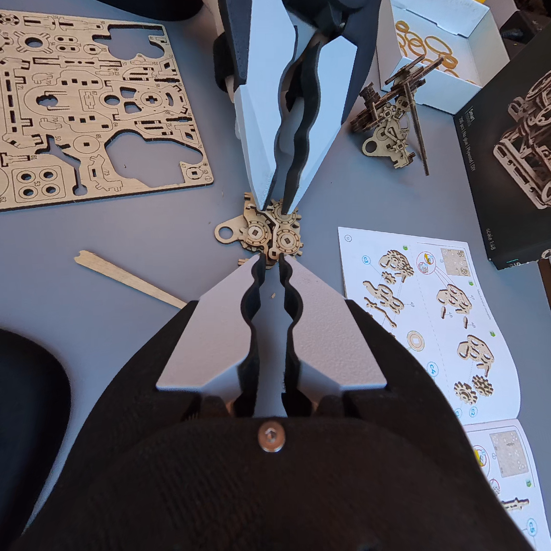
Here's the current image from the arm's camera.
What's the additional depth of the spot at pixel (81, 54) compared with the spot at pixel (119, 472)? Reply in plain English. Answer: It's 5.2 inches deeper.
What's the depth to the spot at pixel (128, 365)? Reply in plain English. Answer: Its depth is about 2.7 inches.
Depth estimate for the spot at pixel (156, 208), please. Reply in plain English. Answer: The spot at pixel (156, 208) sits about 6.3 inches away.
Estimate depth: the spot at pixel (121, 133). Reply in plain English. Answer: 6.7 inches or so.
Am I right that the spot at pixel (517, 371) is closer to the camera than the spot at pixel (126, 130), or not? Answer: no
Kindly provide the distance between the spot at pixel (126, 130) and the spot at pixel (121, 133). Reply in plain English. Answer: Approximately 0.2 inches.
Between the spot at pixel (119, 472) and the spot at pixel (156, 208), how far is it? Reply in plain English. Answer: Around 6.0 inches.
